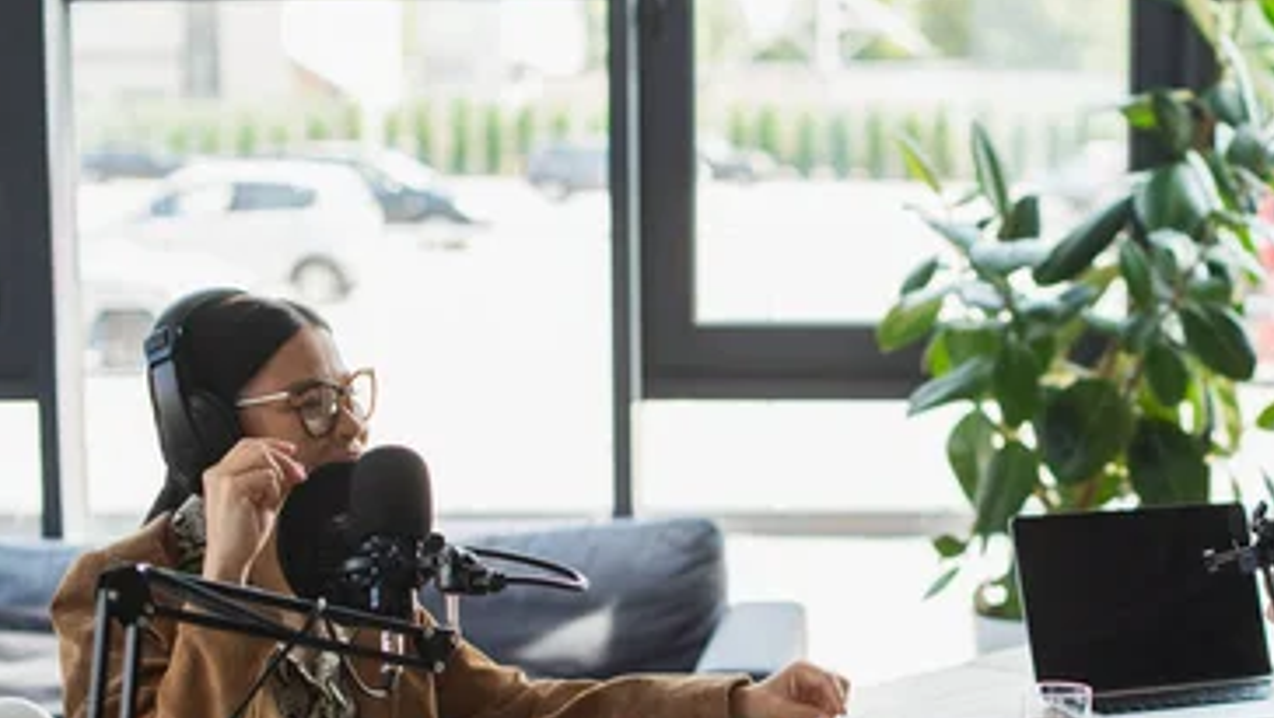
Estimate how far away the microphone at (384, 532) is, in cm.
198.0
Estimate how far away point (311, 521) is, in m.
2.098
